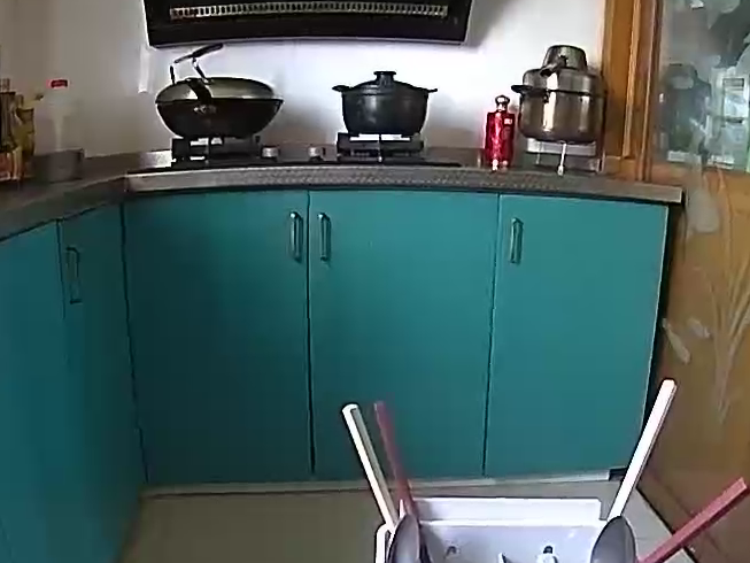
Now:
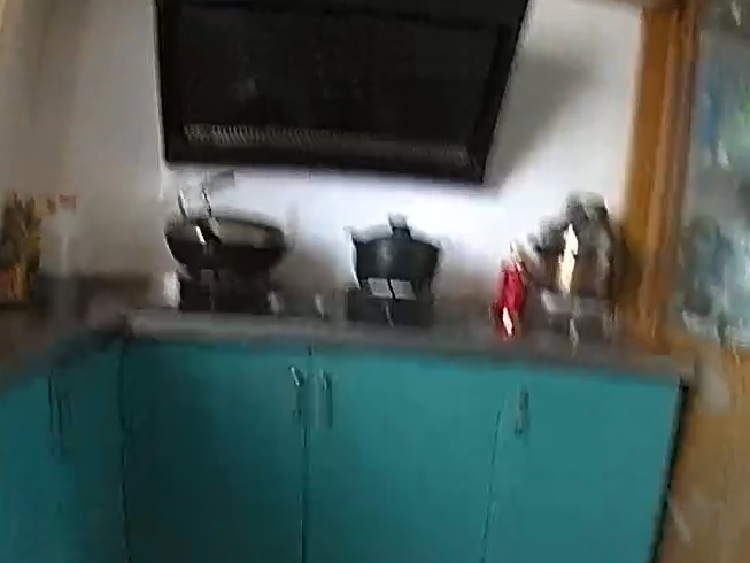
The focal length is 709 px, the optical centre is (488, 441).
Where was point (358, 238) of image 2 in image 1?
[346, 86]
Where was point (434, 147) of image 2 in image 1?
[414, 8]
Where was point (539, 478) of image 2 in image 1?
[536, 305]
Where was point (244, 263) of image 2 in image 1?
[235, 121]
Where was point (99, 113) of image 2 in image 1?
[82, 5]
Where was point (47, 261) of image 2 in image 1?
[41, 144]
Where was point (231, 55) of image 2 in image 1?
out of view
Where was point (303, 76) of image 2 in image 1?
out of view
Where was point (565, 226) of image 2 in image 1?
[547, 72]
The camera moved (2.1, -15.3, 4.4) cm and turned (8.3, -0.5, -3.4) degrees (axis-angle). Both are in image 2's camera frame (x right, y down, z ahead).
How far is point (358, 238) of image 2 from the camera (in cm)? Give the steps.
Same point in image 1: (346, 86)
Lens distortion: too large to triangulate
Depth by eye ≈ 161.8 cm
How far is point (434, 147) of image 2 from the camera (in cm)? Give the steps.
Same point in image 1: (414, 8)
Lens distortion: too large to triangulate
Depth by eye ≈ 175.3 cm
